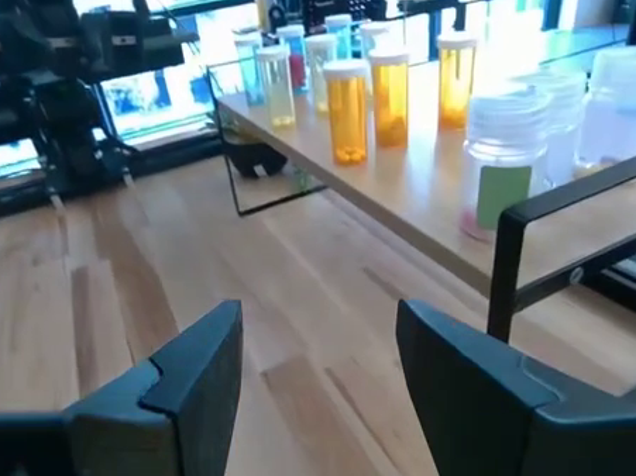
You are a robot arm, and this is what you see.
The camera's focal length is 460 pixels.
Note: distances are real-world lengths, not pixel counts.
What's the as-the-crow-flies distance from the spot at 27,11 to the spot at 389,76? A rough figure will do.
It's about 0.43 m.
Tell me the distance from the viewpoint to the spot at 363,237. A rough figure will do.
Maybe 0.50 m.
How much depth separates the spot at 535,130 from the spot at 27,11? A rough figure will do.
That's about 0.29 m.
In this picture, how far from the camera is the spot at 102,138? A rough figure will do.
The camera is 0.69 m from the spot at 102,138.
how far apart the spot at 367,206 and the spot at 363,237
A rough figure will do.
Around 0.24 m.
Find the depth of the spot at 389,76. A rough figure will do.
Approximately 0.29 m.
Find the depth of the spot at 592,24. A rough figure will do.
Maybe 4.62 m.
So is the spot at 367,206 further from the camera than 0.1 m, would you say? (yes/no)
Yes
